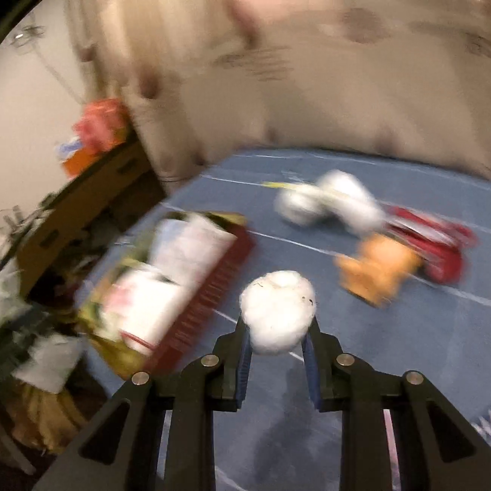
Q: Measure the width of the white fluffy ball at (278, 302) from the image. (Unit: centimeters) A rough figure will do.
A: 4 centimeters.
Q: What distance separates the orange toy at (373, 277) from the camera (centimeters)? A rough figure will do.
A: 18 centimeters.
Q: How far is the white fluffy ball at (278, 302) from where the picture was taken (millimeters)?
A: 108 millimeters.
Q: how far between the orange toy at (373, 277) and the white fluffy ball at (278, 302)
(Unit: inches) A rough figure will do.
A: 4 inches.
